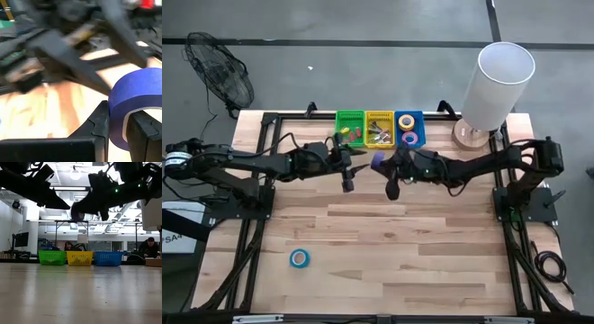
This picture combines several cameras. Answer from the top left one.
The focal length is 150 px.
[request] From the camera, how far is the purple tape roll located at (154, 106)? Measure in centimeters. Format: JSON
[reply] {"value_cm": 6.9}
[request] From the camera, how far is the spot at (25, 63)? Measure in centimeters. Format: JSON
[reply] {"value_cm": 15.5}
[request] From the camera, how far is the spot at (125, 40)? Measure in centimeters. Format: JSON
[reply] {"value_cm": 12.2}
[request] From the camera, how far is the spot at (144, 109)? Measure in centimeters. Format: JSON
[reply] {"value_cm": 7.2}
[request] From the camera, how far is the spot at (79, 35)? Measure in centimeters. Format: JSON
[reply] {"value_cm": 15.7}
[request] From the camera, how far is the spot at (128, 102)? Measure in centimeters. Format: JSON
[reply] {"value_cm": 7.0}
